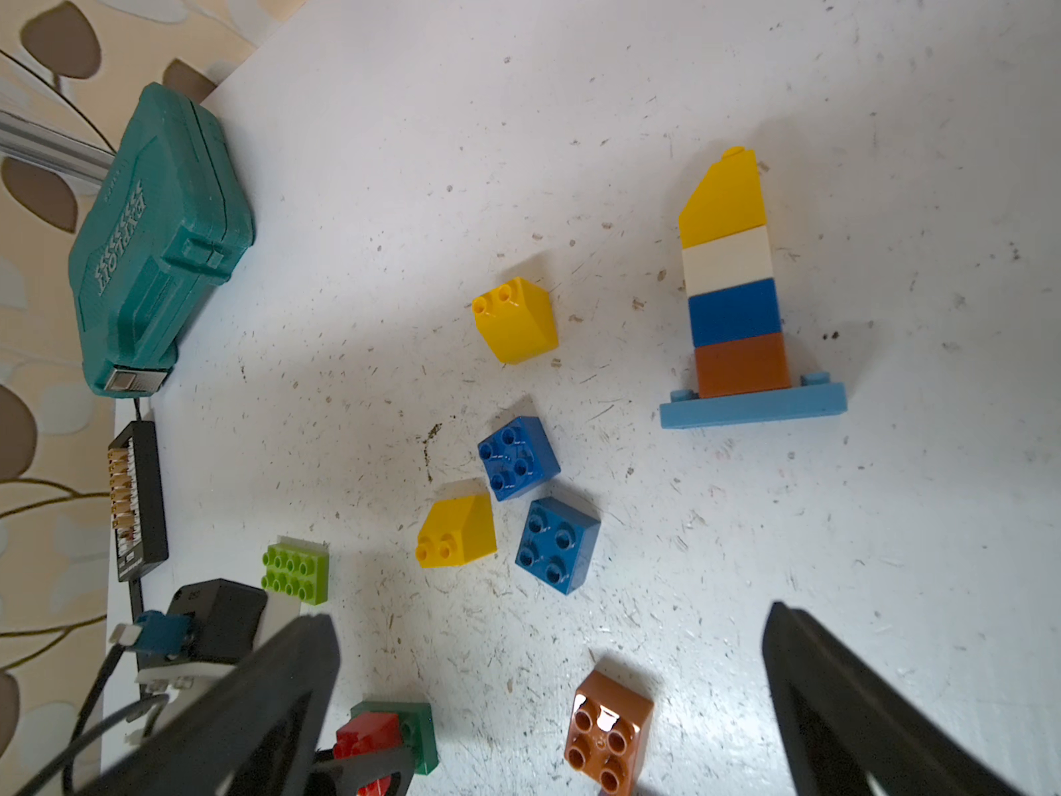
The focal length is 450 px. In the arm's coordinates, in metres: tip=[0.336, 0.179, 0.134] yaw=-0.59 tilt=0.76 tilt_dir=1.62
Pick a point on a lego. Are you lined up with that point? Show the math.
Lego: pixel (512, 310)
Where the gripper would land if lowered vertically: (682, 540)
Offset right in the image ~ -0.074 m
Offset up in the image ~ 0.103 m
Image right, in the arm's axes = (cos(yaw), sin(yaw)) = (cos(-0.59), sin(-0.59)) = (0.831, -0.556)
Image up, in the arm's axes = (-sin(yaw), cos(yaw)) = (0.556, 0.831)
Move = offset right * image right + offset up * image up = -0.074 * (0.831, -0.556) + 0.103 * (0.556, 0.831) = (-0.004, 0.127) m
New position = tip + move = (0.336, 0.179) + (-0.004, 0.127) = (0.332, 0.306) m
Distance to move = sqrt((-0.004)**2 + 0.127**2) = 0.127 m
Lined up (within 0.02 m)? 0.127 >= 0.02, so no
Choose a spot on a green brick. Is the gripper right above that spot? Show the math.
Green brick: pixel (295, 576)
Where the gripper would land if lowered vertically: (682, 540)
Offset right in the image ~ -0.276 m
Offset up in the image ~ -0.050 m
Image right, in the arm's axes = (cos(yaw), sin(yaw)) = (cos(-0.59), sin(-0.59)) = (0.831, -0.556)
Image up, in the arm's axes = (-sin(yaw), cos(yaw)) = (0.556, 0.831)
Move = offset right * image right + offset up * image up = -0.276 * (0.831, -0.556) + (-0.050) * (0.556, 0.831) = (-0.257, 0.112) m
New position = tip + move = (0.336, 0.179) + (-0.257, 0.112) = (0.079, 0.291) m
Distance to move = sqrt((-0.257)**2 + 0.112**2) = 0.280 m
Lined up (within 0.02 m)? 0.280 >= 0.02, so no
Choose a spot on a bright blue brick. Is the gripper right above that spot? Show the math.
Bright blue brick: pixel (516, 454)
Where the gripper would land if lowered vertically: (682, 540)
Offset right in the image ~ -0.078 m
Offset up in the image ~ 0.036 m
Image right, in the arm's axes = (cos(yaw), sin(yaw)) = (cos(-0.59), sin(-0.59)) = (0.831, -0.556)
Image up, in the arm's axes = (-sin(yaw), cos(yaw)) = (0.556, 0.831)
Move = offset right * image right + offset up * image up = -0.078 * (0.831, -0.556) + 0.036 * (0.556, 0.831) = (-0.045, 0.073) m
New position = tip + move = (0.336, 0.179) + (-0.045, 0.073) = (0.291, 0.252) m
Distance to move = sqrt((-0.045)**2 + 0.073**2) = 0.086 m
Lined up (within 0.02 m)? 0.086 >= 0.02, so no
